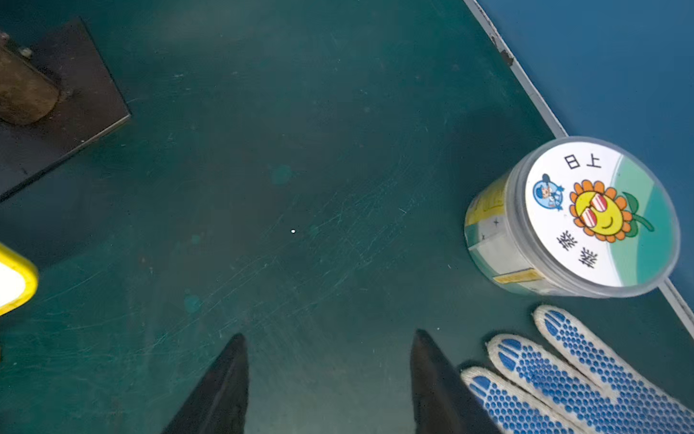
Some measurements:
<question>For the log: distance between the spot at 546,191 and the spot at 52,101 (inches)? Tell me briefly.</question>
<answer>16.6 inches or so.</answer>
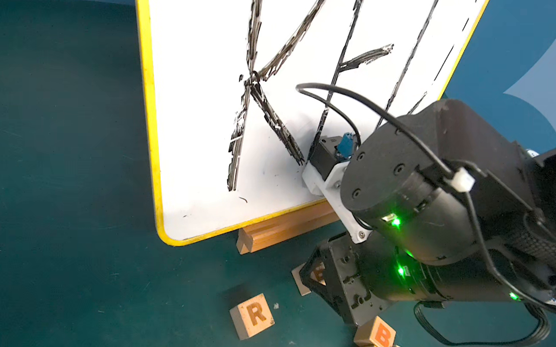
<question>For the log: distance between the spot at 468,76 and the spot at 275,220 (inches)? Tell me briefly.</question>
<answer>23.7 inches or so.</answer>
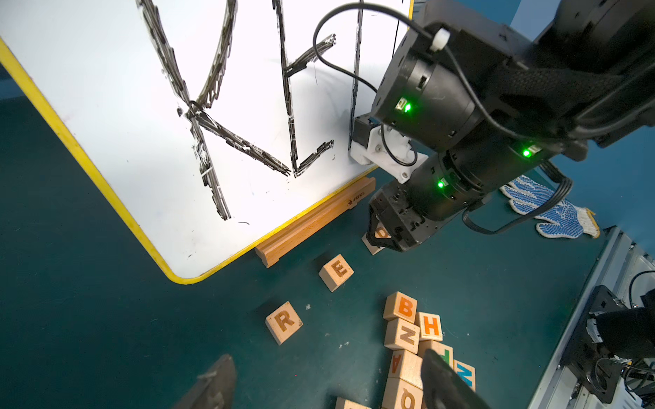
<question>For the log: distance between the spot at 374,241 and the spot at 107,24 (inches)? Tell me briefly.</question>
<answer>11.2 inches or so.</answer>
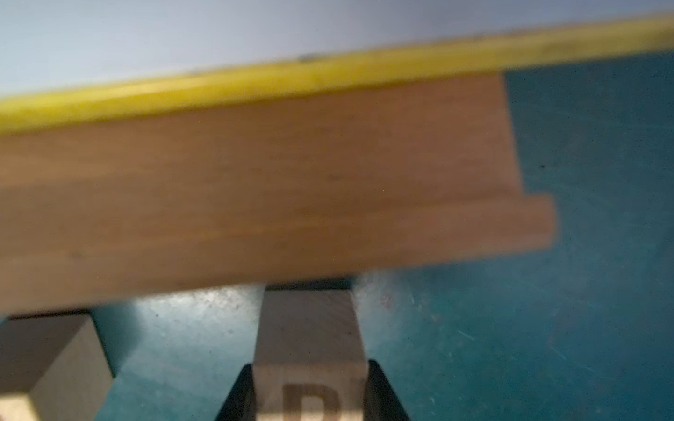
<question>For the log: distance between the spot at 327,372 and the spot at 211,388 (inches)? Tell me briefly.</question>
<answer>2.5 inches or so.</answer>
